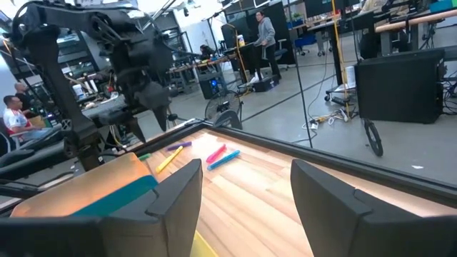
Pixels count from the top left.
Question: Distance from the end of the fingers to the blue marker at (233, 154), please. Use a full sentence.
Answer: The blue marker at (233, 154) lies roughly 44.2 cm from the fingertips.

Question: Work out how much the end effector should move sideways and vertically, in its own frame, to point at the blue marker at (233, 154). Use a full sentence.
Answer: Aligning the claw with the blue marker at (233, 154) in gripper coordinates takes 0.6 cm right and 19.2 cm down.

